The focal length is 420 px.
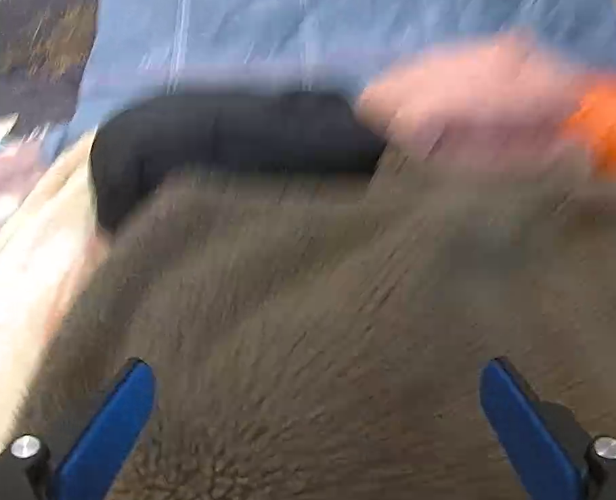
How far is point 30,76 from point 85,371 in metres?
1.152

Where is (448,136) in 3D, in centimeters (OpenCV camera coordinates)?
(12.3, -10.0, 34.0)

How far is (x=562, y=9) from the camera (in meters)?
0.865

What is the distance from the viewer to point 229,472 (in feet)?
0.369

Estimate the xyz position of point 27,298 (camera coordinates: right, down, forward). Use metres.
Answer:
(-0.230, 0.040, 0.282)

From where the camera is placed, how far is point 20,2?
0.852m

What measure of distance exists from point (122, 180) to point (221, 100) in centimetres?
10.1

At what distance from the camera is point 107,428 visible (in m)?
0.083

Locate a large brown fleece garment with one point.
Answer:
(315,289)

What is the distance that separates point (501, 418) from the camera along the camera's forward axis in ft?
0.311

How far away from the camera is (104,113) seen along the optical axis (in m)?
0.811

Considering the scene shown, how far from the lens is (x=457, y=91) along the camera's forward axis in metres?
0.335

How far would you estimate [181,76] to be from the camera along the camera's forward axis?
86.1 cm

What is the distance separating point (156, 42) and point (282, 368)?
0.973 m

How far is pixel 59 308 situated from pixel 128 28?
89.0 cm

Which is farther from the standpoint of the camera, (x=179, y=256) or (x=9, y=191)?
(x=9, y=191)

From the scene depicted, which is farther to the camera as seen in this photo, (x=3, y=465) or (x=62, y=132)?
(x=62, y=132)

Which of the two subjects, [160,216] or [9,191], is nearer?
[160,216]
